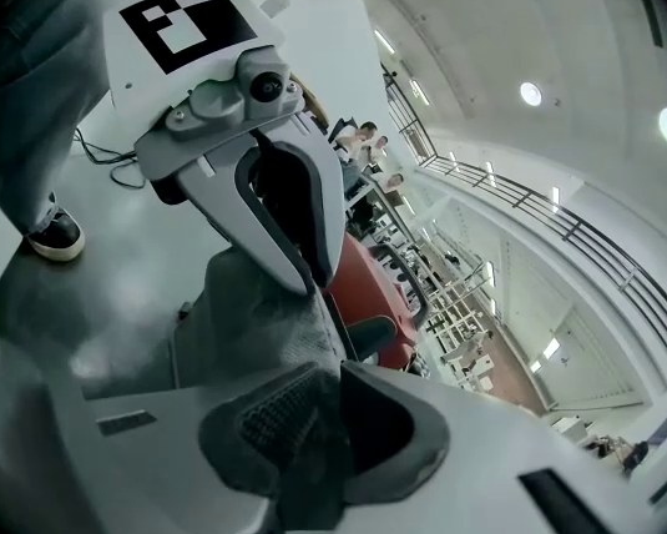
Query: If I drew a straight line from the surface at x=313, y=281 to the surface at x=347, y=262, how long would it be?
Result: 3.3 inches
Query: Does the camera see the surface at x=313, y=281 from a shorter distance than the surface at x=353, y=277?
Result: yes
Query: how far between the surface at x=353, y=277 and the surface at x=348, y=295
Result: 0.7 inches
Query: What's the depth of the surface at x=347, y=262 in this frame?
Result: 7.6 inches
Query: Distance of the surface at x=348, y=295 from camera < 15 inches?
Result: yes
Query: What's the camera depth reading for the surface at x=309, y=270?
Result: 4.4 inches
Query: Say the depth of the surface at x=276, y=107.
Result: 3.3 inches
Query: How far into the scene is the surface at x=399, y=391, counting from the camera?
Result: 2.6 inches
